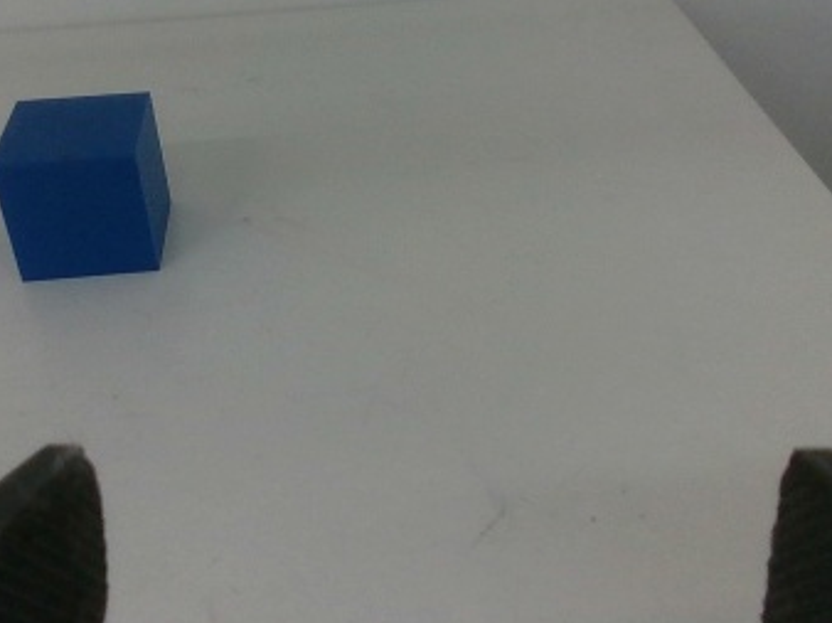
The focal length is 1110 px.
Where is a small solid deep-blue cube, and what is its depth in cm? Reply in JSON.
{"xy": [82, 185], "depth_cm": 39.2}
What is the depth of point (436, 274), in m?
0.405
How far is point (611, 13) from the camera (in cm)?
60.3
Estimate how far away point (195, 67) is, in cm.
57.1
